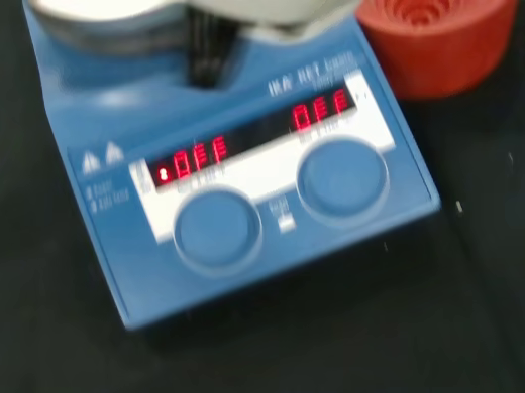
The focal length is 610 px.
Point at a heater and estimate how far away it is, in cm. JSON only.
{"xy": [243, 202], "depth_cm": 28.1}
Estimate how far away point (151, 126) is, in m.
0.302
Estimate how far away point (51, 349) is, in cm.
31.9
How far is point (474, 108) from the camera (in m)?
0.331
